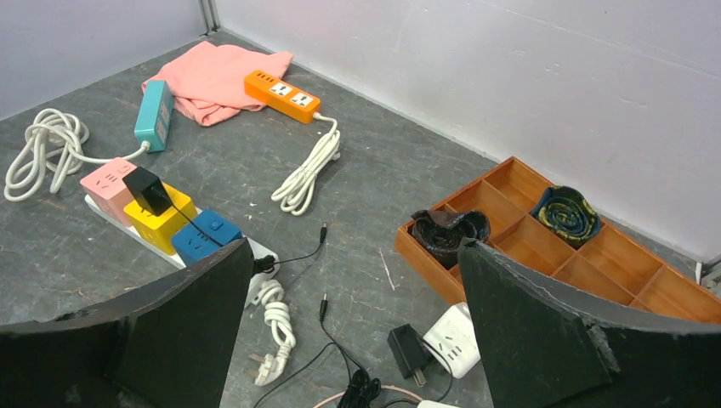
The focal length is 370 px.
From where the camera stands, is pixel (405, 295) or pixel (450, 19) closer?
Pixel (405, 295).

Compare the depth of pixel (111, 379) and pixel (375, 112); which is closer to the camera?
Pixel (111, 379).

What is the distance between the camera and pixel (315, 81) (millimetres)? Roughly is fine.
807 millimetres.

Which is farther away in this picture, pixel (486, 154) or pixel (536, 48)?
Pixel (486, 154).

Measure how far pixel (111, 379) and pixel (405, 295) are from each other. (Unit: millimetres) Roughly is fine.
445 millimetres.

